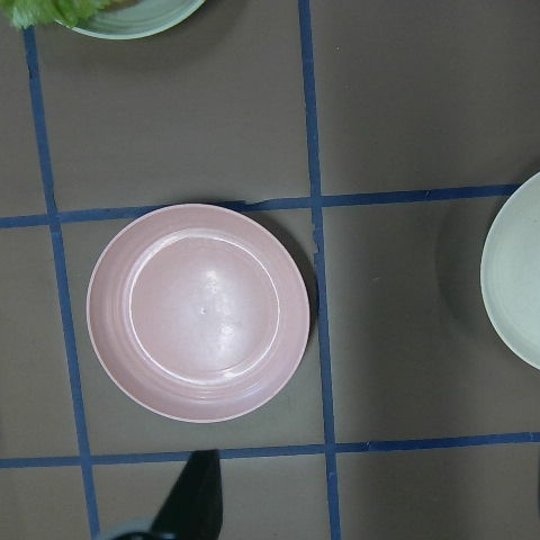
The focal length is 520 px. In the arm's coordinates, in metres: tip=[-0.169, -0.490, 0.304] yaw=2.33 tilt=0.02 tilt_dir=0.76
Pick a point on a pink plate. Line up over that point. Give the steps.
Pink plate: at (199, 317)
Where the gripper would land: (352, 288)
Error right in the picture ≈ -0.144 m
Error up in the picture ≈ -0.026 m
Picture right, in the arm's axes = (cos(yaw), sin(yaw)) = (cos(2.33), sin(2.33)) = (-0.688, 0.725)
Picture up, in the arm's axes = (-sin(yaw), cos(yaw)) = (-0.725, -0.688)
Move = error right × picture right + error up × picture up = -0.144 × (-0.688, 0.725) + (-0.026) × (-0.725, -0.688) = (0.118, -0.087) m
Goal = tip + move = (-0.169, -0.490) + (0.118, -0.087) = (-0.051, -0.577) m
Distance to move = √(0.118² + (-0.087)²) = 0.147 m
Lined up before moving (within 0.02 m)? 0.147 ≥ 0.02, so no
